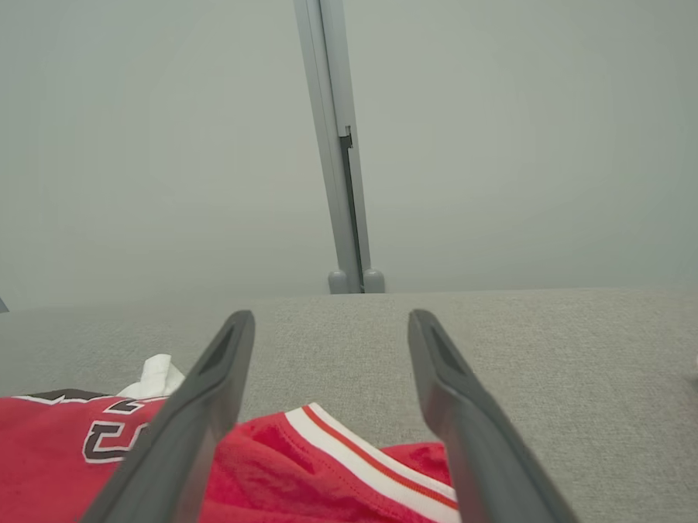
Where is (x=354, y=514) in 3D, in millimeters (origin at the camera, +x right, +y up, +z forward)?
(2, -110, 158)

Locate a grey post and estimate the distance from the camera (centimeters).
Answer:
[339, 148], 67.3 centimeters

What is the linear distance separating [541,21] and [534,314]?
423 mm

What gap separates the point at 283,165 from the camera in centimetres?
69.1

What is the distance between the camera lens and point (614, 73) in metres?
0.550

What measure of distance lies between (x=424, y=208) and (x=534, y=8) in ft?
1.012

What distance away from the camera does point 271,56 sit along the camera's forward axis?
2.016ft

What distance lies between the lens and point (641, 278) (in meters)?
0.668

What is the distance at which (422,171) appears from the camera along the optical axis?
654mm

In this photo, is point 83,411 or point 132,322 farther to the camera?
point 132,322

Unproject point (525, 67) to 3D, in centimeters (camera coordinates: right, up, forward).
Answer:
(24.7, 27.2, 56.5)

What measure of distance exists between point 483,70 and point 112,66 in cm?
61.5

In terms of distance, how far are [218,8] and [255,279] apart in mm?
482

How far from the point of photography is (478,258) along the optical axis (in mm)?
707

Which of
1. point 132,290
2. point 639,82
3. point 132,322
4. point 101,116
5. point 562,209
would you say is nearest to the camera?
point 132,322

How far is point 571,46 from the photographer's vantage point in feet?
1.786

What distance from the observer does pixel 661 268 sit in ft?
2.151

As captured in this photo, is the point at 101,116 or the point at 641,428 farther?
the point at 101,116
